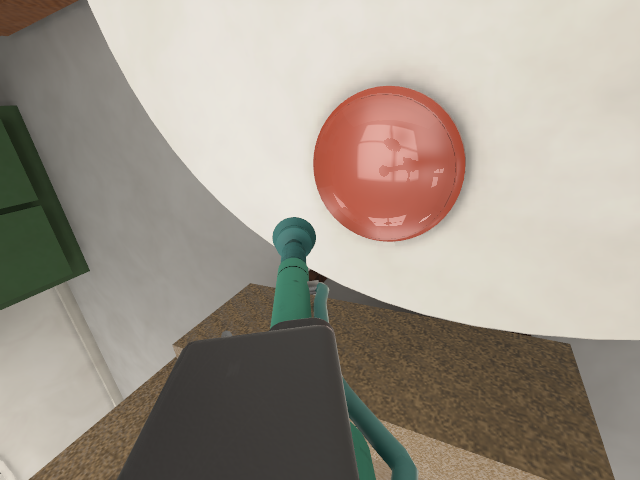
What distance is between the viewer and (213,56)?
42.8 centimetres

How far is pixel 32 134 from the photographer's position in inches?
85.15

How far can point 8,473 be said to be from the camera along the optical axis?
8.825 ft

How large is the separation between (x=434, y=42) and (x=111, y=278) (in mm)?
2870

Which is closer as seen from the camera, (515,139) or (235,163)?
(515,139)

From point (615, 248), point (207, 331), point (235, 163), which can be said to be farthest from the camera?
point (207, 331)

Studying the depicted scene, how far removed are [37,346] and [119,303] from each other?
1024 mm

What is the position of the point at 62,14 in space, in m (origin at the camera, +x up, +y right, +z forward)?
(1.164, -1.330, 1.572)

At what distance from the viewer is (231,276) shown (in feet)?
5.824

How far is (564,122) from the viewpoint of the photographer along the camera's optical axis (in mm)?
287

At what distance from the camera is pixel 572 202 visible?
0.308 m

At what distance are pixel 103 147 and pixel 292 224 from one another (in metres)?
2.151

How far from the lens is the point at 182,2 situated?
417mm

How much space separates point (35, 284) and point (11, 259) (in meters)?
0.232

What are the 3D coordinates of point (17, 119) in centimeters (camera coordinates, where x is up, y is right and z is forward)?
(83.7, -210.2, 211.5)

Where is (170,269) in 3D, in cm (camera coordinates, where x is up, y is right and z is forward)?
(-19.7, -100.0, 203.5)

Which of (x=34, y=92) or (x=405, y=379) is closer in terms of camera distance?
(x=405, y=379)

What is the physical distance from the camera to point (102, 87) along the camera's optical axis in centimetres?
164.8

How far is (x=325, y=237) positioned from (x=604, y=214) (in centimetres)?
31.7

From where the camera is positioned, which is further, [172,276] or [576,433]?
[172,276]

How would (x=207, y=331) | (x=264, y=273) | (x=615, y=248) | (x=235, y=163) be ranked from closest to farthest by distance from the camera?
1. (x=615, y=248)
2. (x=235, y=163)
3. (x=207, y=331)
4. (x=264, y=273)

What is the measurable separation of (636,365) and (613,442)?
0.373 metres

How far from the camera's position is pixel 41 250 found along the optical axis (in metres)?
2.223
